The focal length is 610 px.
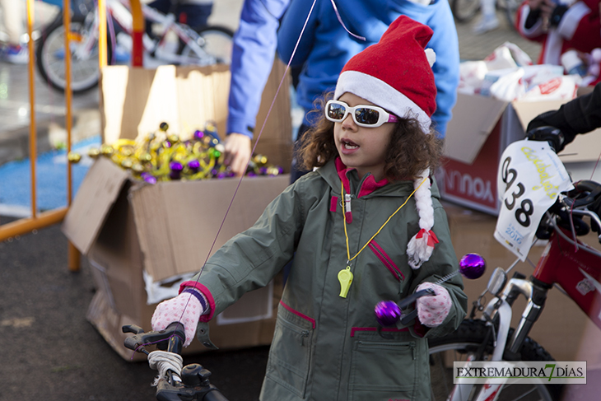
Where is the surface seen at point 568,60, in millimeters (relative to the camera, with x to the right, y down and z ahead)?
(1702, -889, 3900)

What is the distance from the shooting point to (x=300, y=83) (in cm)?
224

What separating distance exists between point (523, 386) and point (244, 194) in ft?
4.51

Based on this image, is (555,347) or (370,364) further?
(555,347)

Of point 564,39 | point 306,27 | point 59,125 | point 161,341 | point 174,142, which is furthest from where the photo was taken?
point 59,125

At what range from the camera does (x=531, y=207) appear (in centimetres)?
185

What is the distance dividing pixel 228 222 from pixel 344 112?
129cm

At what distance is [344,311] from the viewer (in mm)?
1554

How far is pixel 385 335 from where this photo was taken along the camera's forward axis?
156cm

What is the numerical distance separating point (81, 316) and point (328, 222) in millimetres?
2175

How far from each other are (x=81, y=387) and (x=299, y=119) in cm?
327

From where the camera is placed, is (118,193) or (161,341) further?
(118,193)

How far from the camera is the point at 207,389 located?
111cm

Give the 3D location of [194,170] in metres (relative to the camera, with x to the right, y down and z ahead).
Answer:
(-0.50, -0.14, 2.92)

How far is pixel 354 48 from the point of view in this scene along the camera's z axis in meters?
2.05

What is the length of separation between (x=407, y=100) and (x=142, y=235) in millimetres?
1514

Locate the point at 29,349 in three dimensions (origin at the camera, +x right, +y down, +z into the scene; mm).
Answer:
(-1305, 717, 2955)

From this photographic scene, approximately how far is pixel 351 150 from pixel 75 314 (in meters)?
2.32

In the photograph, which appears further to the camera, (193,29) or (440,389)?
(193,29)

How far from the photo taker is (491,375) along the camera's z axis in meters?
2.02

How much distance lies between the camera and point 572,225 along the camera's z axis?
180 cm

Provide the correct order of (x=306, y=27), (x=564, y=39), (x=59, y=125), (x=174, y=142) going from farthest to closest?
(x=59, y=125) → (x=564, y=39) → (x=174, y=142) → (x=306, y=27)

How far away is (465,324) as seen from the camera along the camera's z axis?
82.8 inches
